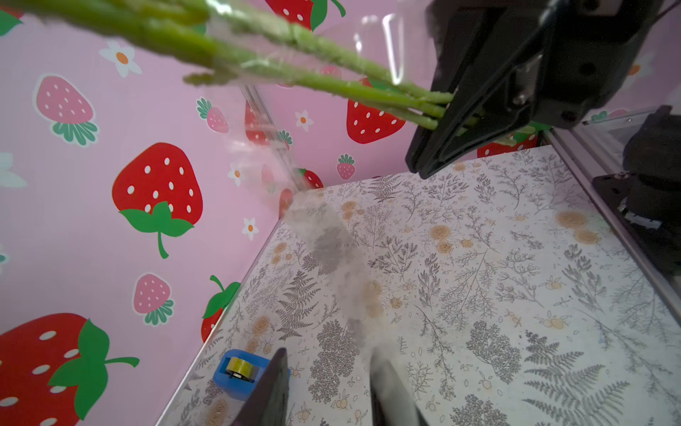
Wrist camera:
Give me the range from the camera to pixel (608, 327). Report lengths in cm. roughly 28 cm
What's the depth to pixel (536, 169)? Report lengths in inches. roughly 20 in
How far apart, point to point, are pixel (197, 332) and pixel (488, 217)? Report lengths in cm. roughly 63 cm
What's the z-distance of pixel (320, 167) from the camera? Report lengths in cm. roughly 82 cm
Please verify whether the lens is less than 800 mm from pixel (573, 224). yes
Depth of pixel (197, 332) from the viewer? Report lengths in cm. roughly 50 cm
